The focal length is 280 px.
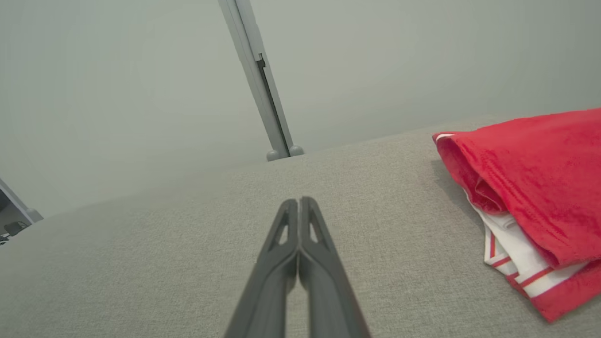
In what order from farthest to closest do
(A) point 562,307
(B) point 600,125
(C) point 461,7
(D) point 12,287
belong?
1. (C) point 461,7
2. (D) point 12,287
3. (B) point 600,125
4. (A) point 562,307

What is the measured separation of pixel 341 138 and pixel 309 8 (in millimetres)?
338

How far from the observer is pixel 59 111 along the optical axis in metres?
0.82

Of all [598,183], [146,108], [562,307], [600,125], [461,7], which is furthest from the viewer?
[146,108]

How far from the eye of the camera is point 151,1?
0.67 m

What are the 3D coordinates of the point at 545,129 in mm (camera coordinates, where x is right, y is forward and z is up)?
(231, 269, 37)

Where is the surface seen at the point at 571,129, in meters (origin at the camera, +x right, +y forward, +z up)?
(0.242, 0.253, 0.035)

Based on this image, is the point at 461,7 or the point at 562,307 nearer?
the point at 562,307

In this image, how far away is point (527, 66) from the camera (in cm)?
69.8

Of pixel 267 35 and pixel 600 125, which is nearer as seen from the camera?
pixel 600 125

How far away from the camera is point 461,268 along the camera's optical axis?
239 millimetres

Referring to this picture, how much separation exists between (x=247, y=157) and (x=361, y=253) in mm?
656

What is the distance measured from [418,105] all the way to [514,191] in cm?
57.5

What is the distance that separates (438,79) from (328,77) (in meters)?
0.28

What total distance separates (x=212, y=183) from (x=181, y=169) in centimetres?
48.3

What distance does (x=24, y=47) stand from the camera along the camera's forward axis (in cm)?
73.2

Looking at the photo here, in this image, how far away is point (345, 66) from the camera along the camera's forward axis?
2.380ft

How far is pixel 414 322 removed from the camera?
0.694 ft

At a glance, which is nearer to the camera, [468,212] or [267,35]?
[468,212]

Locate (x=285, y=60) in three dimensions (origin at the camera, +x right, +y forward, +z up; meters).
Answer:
(-0.041, 0.727, 0.276)

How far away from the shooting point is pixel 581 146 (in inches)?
9.30

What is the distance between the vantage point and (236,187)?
44.9cm

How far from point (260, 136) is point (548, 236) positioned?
719 mm
